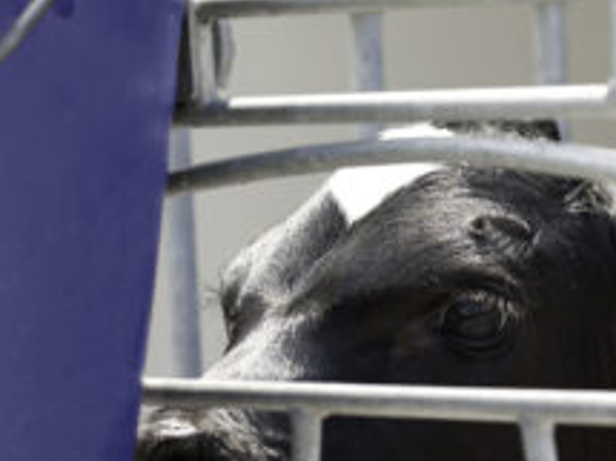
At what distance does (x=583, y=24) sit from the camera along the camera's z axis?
8.48 m

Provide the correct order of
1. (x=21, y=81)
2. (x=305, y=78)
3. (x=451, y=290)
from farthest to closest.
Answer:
(x=305, y=78) > (x=451, y=290) > (x=21, y=81)

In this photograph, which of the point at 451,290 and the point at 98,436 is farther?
the point at 451,290

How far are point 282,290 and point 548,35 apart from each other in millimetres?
433

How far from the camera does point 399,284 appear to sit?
17.8ft

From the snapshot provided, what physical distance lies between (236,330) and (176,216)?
203 millimetres

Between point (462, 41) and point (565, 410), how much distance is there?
4583 millimetres

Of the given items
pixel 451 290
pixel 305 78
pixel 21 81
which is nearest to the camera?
pixel 21 81

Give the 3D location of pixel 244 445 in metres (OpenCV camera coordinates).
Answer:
(-0.06, 0.21, 5.06)

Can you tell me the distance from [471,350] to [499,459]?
118 millimetres

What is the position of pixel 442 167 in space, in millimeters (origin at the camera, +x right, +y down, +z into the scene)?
(148, -69, 5730)

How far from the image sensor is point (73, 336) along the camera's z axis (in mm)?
3943

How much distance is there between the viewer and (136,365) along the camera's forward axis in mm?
4089

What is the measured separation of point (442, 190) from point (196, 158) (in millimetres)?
2340

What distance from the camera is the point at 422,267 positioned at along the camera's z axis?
544cm

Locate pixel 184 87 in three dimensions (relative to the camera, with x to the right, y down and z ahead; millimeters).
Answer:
(-107, -124, 4517)

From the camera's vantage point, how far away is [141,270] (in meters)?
4.08

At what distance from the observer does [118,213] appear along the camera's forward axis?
4012 millimetres

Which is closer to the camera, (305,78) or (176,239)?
(176,239)

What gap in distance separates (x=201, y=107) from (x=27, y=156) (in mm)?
640

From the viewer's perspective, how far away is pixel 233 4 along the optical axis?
4.41 metres

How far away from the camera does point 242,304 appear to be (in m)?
5.80
